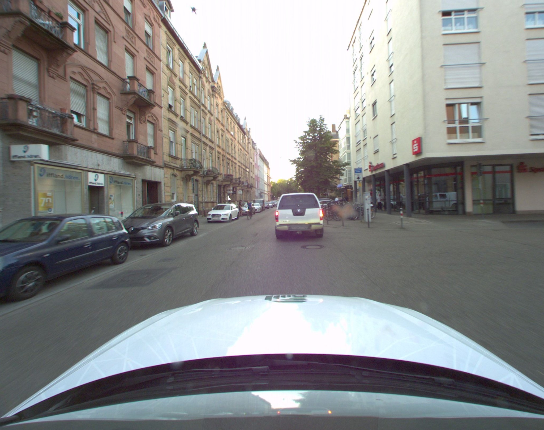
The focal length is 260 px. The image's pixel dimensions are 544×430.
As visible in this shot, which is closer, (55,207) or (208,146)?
(55,207)

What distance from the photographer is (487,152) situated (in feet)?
40.1

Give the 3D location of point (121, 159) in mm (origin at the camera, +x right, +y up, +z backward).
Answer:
(-8286, 3074, -14392)

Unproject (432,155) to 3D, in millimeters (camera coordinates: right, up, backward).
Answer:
(8125, 2972, -12480)

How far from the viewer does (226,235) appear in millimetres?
12245

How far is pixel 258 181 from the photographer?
73650 millimetres

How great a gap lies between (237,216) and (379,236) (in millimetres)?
14817

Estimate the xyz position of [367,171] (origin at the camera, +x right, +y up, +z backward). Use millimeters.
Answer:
(8622, 3886, -22745)

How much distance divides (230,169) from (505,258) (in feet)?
123

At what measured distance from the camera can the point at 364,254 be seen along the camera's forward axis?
6.72 m

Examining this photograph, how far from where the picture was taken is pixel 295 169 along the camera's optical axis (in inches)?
1430

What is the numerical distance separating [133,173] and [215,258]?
36.8 ft

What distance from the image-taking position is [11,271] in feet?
15.1

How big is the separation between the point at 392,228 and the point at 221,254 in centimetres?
852

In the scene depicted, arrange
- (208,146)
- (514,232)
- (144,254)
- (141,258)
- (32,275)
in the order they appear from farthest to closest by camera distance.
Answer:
(208,146), (514,232), (144,254), (141,258), (32,275)

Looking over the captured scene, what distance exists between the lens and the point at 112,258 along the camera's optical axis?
7.14m

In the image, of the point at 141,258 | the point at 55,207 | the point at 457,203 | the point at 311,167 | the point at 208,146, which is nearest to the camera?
the point at 141,258

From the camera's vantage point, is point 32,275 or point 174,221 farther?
point 174,221

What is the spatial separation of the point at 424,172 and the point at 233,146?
3255 cm

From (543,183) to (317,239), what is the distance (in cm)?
1510

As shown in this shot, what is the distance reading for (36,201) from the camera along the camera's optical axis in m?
9.81

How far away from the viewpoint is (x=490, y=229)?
10.8m

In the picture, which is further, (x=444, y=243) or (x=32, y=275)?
(x=444, y=243)
